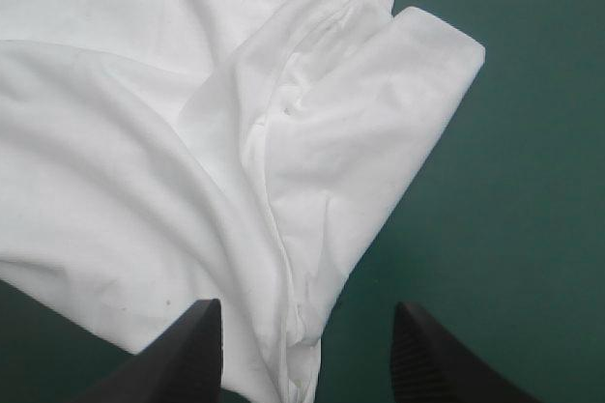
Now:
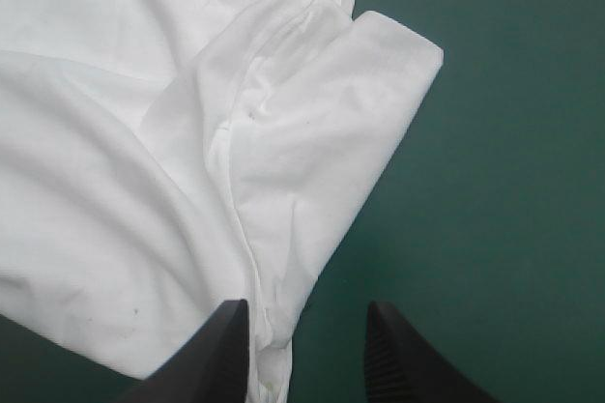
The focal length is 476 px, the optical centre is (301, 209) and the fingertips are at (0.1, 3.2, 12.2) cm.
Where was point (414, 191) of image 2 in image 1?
[449, 192]
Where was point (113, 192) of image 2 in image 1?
[149, 185]
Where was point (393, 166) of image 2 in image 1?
[430, 166]
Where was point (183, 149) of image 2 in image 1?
[219, 143]
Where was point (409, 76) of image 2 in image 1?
[449, 74]
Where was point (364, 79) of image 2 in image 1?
[403, 77]
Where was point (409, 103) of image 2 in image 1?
[448, 102]
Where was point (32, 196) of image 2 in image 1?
[69, 186]
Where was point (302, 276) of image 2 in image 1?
[333, 274]
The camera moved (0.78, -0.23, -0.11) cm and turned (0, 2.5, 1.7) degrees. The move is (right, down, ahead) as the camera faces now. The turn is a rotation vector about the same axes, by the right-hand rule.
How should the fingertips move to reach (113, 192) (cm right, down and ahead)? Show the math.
Match in image 1: (149, 185)
Lens distortion: small
Corrected for the turn = (149, 185) rotated by (0, -2.5, -1.7) degrees = (125, 190)
Shift in x = 125 − 113 = 12 px
Pixels from centre = 125 − 301 = -176 px
Depth = (focal length × move right − pixels from centre × move ahead) ÷ shift = (476 × 0.78 − (-176) × (-0.11)) ÷ 12 = (371.28 − 19.36) ÷ 12 = 351.92 ÷ 12 = 29.3 cm
Right of the camera = (x − centre x) × depth ÷ focal length = (113 − 301) × 29.3 ÷ 476 = -11.6 cm
Down from the camera = (y − centre y) × depth ÷ focal length = (192 − 209) × 29.3 ÷ 476 = -1.0 cm
Offset = (right, down, depth) − fingertips = (-11.6, -1.0, 29.3) − (0.1, 3.2, 12.2) = (-11.7, -4.2, 17.1) cm
Between the fingers? no
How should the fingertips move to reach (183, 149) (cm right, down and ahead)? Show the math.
Match in image 1: (219, 143)
Lens distortion: small, but the parallax is too slight for a reliable depth
Estimated depth ≈ 29.6 cm
Right of the camera = (x − centre x) × depth ÷ focal length = (183 − 301) × 29.6 ÷ 476 = -7.3 cm
Down from the camera = (y − centre y) × depth ÷ focal length = (149 − 209) × 29.6 ÷ 476 = -3.7 cm
Offset = (right, down, depth) − fingertips = (-7.3, -3.7, 29.6) − (0.1, 3.2, 12.2) = (-7.4, -6.9, 17.4) cm
Between the fingers? no
